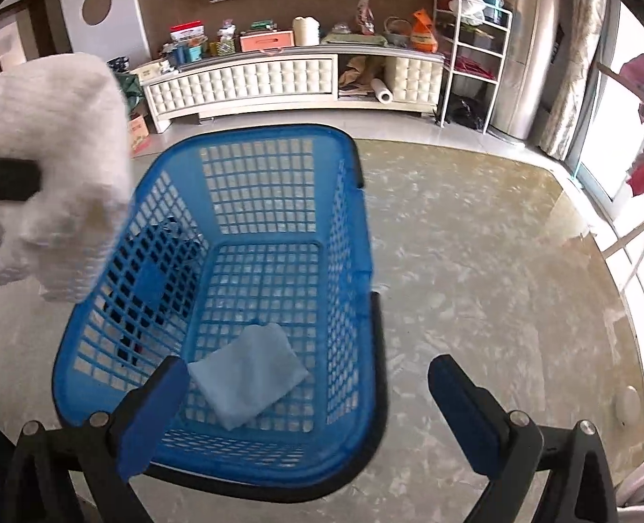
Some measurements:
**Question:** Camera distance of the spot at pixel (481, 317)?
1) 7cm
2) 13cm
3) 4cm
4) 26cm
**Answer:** 4) 26cm

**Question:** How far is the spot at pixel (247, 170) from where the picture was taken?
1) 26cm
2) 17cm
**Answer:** 1) 26cm

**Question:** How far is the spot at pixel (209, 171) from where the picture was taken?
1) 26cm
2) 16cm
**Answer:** 1) 26cm

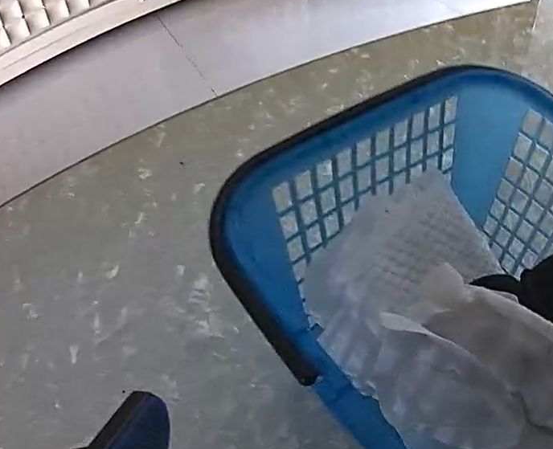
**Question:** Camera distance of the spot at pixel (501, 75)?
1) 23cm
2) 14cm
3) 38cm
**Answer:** 1) 23cm

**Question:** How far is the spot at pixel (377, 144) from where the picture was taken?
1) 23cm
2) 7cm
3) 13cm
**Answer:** 1) 23cm

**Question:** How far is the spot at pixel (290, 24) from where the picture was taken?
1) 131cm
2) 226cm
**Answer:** 1) 131cm

